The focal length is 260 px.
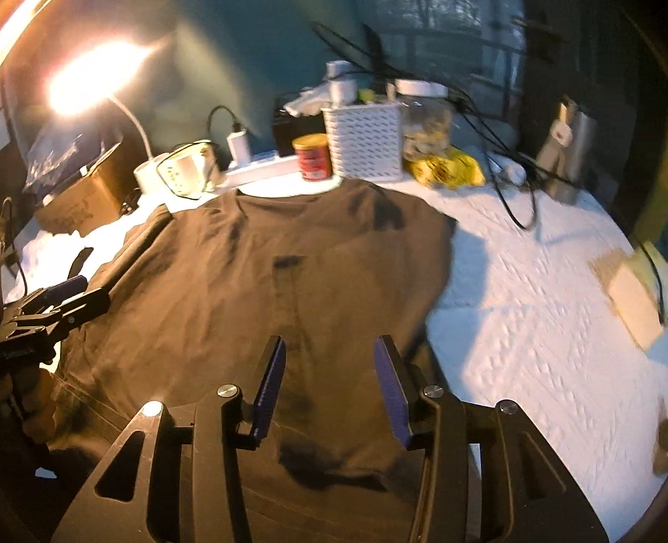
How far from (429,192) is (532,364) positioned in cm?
24.8

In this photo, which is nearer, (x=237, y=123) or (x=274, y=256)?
(x=274, y=256)

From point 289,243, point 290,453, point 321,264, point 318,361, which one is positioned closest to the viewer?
point 290,453

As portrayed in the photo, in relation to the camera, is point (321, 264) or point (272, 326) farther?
point (321, 264)

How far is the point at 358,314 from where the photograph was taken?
200 mm

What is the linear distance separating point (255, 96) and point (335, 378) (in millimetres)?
428

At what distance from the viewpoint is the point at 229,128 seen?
39.5cm

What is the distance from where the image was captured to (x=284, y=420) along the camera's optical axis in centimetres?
14.9

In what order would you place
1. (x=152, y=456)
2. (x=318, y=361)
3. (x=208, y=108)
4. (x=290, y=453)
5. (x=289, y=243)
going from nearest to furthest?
1. (x=152, y=456)
2. (x=290, y=453)
3. (x=318, y=361)
4. (x=289, y=243)
5. (x=208, y=108)

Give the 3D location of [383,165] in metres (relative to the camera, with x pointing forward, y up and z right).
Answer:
(0.336, 0.147, 0.068)

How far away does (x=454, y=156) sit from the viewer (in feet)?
0.992

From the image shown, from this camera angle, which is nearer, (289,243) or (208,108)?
(289,243)

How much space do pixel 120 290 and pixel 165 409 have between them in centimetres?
26.8

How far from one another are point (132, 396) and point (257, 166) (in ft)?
1.243

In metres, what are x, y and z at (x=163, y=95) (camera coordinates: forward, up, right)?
(0.325, 0.331, -0.318)

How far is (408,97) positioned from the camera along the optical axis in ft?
0.881

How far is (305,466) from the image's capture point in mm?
126

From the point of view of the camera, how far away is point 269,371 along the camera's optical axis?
8.8cm

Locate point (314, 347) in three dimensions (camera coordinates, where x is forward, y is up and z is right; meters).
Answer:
(0.188, -0.056, -0.014)

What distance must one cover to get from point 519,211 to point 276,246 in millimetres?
310

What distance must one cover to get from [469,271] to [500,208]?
0.445ft

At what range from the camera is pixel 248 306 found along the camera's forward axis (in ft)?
0.734

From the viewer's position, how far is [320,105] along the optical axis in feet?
1.074
